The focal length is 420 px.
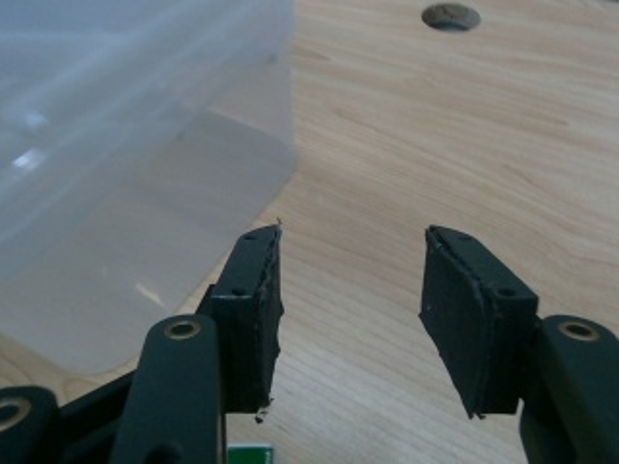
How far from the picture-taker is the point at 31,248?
12.2 cm

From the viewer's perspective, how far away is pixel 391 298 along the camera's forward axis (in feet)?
0.673

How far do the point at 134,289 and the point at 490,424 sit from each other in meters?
0.158

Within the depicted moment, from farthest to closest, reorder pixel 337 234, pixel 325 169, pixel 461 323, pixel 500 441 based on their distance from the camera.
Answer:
pixel 325 169
pixel 337 234
pixel 500 441
pixel 461 323

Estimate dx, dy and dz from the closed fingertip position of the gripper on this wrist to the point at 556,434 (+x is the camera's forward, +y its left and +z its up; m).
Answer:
(-0.050, -0.027, -0.024)

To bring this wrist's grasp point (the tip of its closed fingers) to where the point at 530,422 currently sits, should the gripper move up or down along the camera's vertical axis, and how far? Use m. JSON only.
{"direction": "down", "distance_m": 0.026}

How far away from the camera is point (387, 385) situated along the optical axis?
181 mm

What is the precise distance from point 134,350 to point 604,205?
258mm

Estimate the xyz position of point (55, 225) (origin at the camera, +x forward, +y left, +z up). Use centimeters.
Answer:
(12.6, 7.6, 0.2)

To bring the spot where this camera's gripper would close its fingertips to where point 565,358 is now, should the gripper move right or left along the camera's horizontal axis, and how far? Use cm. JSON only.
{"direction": "right", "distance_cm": 2.7}

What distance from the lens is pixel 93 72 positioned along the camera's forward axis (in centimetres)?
12.2

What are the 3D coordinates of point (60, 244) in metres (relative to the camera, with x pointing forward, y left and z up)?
(0.137, 0.081, -0.004)

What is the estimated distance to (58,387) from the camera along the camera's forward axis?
0.188m

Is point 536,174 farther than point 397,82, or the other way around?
point 397,82

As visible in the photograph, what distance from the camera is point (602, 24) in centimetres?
34.0

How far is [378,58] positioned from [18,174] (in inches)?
10.96

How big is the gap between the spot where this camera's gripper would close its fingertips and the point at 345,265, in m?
0.106

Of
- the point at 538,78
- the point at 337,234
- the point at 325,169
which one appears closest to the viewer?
the point at 337,234

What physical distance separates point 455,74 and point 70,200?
27.9 cm

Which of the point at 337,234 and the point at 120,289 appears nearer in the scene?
the point at 120,289

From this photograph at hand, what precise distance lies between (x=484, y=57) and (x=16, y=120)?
31.7 centimetres

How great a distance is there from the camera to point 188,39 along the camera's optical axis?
141 millimetres

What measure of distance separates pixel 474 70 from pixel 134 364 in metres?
0.298

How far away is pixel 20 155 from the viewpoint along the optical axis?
11.4cm

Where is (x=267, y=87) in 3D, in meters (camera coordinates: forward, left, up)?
(0.196, 0.019, 0.067)

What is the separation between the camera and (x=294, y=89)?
1.018 feet

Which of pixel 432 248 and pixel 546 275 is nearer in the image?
pixel 432 248
